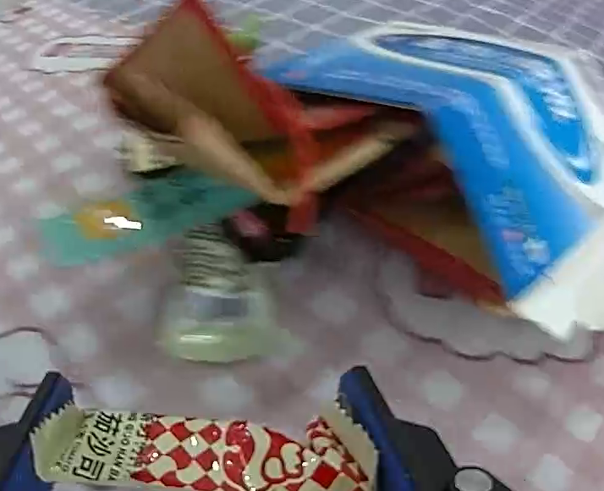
What's the camera's distance to the red-and-white checked candy wrapper at (216, 457)? In cm, please. Tell me briefly.
Approximately 9.7 cm.
Let me know the depth of the spot at (512, 266). In cm, please. Tell me briefly.
14.4 cm or so.
